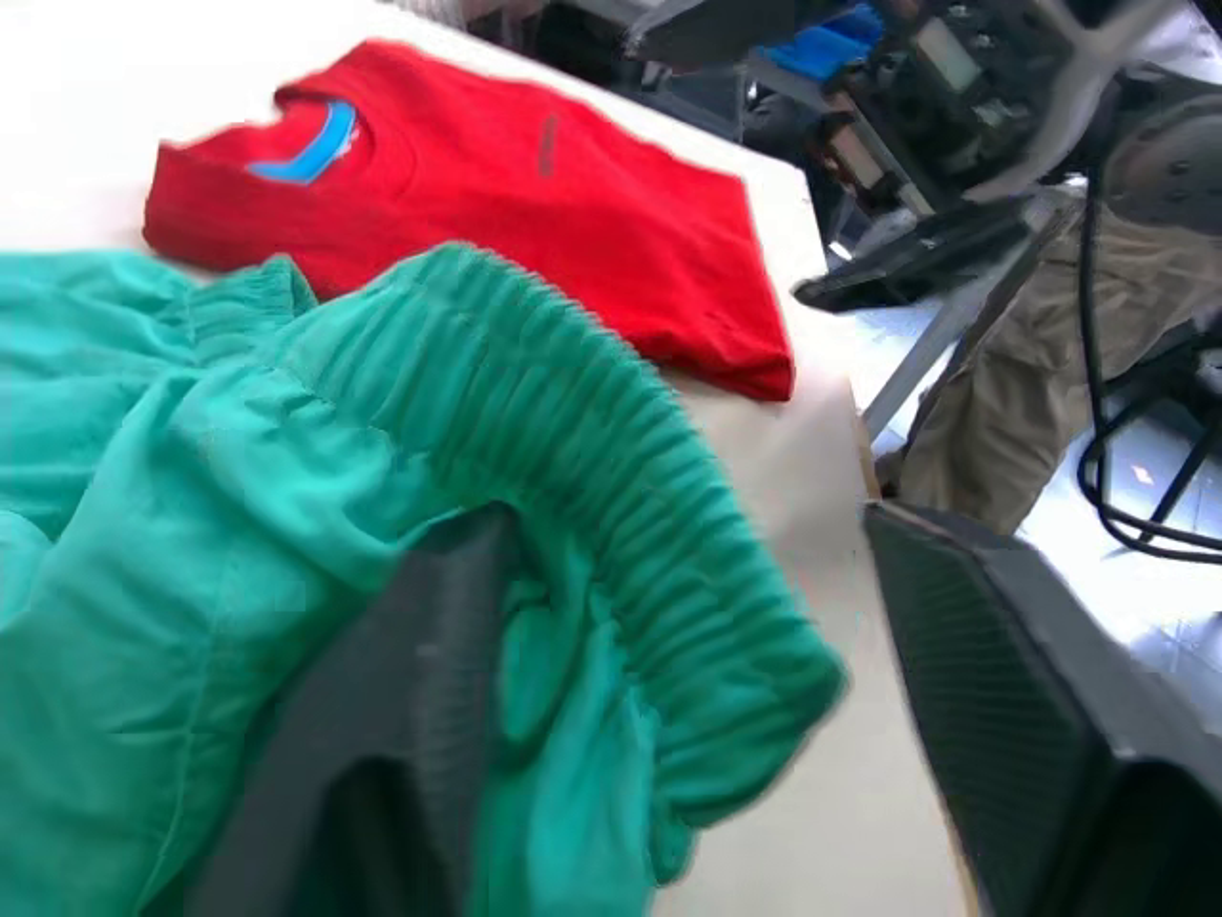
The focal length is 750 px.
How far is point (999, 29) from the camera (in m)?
0.193
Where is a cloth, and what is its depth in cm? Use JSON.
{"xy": [506, 167], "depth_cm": 32.3}
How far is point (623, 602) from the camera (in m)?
0.096
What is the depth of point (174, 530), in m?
0.086
